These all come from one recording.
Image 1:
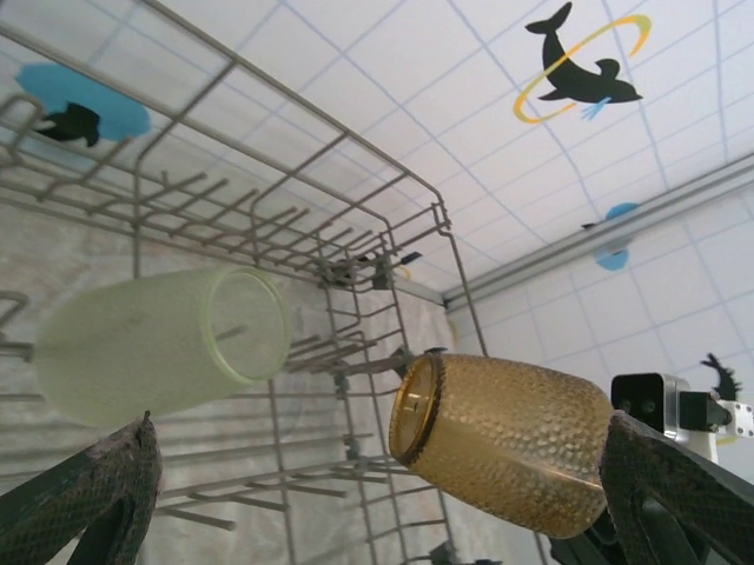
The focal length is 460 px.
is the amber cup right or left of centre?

right

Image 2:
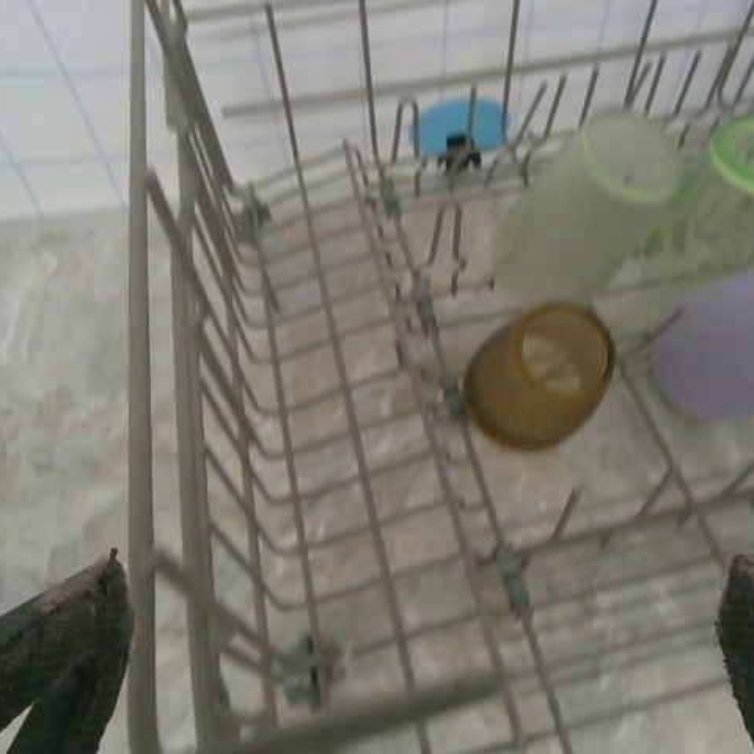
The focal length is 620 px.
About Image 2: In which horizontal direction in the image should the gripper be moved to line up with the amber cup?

right

